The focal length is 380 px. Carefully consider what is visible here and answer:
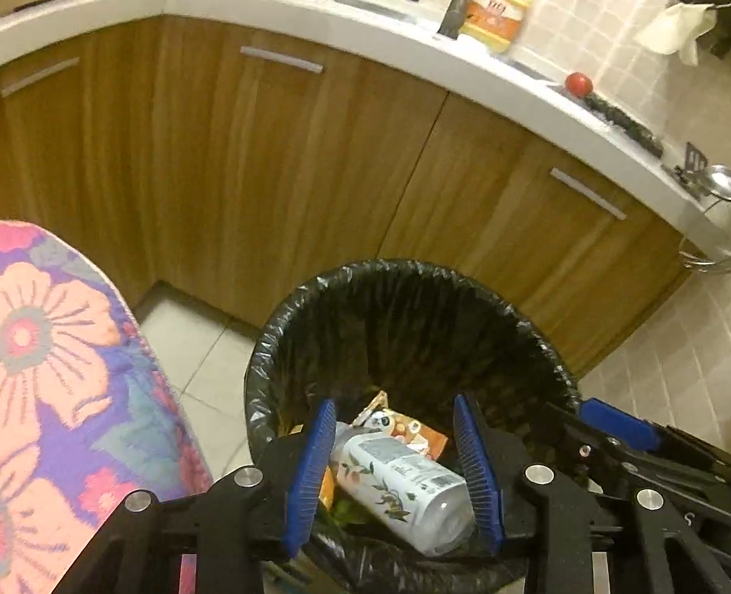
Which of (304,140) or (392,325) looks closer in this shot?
(392,325)

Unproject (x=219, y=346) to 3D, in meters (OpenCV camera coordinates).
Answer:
(-0.386, 0.126, 0.944)

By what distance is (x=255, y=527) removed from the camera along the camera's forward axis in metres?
0.063

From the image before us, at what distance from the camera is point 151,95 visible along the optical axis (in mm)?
558

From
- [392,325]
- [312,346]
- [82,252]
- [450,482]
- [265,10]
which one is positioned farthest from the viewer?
[82,252]

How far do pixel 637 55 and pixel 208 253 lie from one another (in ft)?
3.602

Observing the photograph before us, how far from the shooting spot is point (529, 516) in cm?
6.3

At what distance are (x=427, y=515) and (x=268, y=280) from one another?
63.9 centimetres

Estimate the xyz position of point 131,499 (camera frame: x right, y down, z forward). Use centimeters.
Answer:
(-5.4, 4.5, 6.5)

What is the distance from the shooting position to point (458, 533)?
0.259 metres

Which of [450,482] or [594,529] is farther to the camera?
[450,482]

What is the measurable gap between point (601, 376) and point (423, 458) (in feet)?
1.813

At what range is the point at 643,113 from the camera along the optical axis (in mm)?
650

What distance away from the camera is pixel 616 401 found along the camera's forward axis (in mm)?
574

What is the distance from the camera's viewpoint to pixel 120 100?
49.6cm

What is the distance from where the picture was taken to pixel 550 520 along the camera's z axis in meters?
0.057

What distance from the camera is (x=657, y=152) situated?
631mm

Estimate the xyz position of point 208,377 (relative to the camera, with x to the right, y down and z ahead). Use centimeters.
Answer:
(-39.8, 19.7, 87.9)

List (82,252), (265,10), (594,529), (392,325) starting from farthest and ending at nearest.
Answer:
(82,252) > (265,10) > (392,325) > (594,529)

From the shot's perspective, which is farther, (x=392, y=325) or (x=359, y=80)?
(x=359, y=80)

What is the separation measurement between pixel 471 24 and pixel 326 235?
2.091ft

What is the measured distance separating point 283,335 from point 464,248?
0.430 m

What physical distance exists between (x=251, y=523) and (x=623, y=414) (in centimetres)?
22.1
